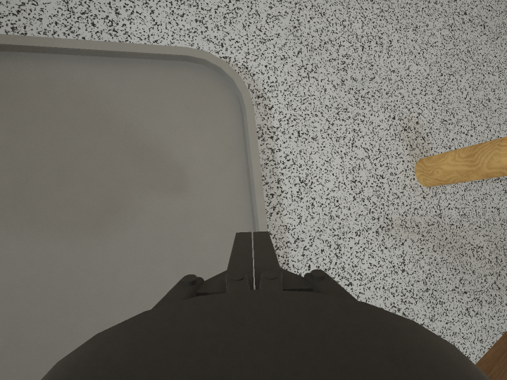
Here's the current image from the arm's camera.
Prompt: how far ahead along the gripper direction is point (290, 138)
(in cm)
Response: 12.7 centimetres

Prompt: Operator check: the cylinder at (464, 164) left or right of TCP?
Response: right

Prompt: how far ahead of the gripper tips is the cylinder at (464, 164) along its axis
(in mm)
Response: 110 millimetres

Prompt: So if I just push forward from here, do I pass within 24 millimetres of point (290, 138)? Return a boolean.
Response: false

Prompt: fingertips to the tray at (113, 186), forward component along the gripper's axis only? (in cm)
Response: 7.2 centimetres

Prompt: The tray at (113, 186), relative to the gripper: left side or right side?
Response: left

